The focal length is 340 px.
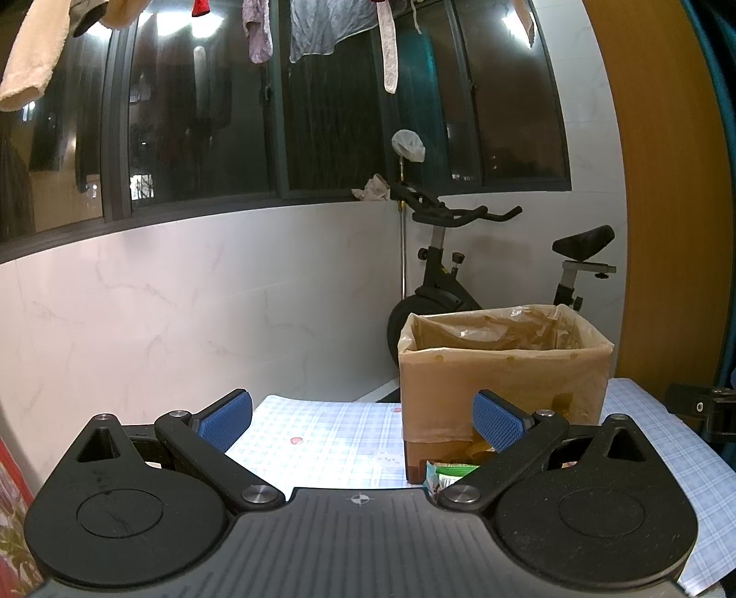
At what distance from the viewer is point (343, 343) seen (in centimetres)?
159.1

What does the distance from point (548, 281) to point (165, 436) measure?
1.507 meters

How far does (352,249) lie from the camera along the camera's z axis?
5.207 ft

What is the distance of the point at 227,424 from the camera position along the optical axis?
4.61 inches

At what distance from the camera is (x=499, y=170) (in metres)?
1.452

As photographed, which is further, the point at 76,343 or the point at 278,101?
the point at 278,101

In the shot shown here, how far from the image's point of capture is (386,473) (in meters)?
0.519

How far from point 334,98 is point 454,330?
5.035 feet

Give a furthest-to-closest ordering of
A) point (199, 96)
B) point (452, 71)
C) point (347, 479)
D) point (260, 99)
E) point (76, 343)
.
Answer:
point (452, 71)
point (260, 99)
point (199, 96)
point (76, 343)
point (347, 479)

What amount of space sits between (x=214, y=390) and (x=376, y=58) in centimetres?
197.3

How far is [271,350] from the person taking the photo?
133.0 centimetres

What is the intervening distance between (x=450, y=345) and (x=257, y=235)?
914 millimetres

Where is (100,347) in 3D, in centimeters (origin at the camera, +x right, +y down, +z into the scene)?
(-81.4, 11.2, 85.6)

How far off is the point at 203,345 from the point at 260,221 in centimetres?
50.7

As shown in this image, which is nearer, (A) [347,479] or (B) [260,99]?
(A) [347,479]

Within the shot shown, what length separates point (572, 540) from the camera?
4.1 cm

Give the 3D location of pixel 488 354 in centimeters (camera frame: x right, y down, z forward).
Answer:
(15.8, 5.2, 40.7)

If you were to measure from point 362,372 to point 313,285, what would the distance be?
0.522 metres

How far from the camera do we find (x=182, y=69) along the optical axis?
40.48 inches

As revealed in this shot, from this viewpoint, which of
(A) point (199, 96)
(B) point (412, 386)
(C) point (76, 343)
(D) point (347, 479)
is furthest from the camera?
(A) point (199, 96)

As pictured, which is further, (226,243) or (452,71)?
(452,71)

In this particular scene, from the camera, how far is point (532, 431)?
86 millimetres

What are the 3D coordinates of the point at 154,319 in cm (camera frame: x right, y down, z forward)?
(-67.4, 2.3, 99.1)
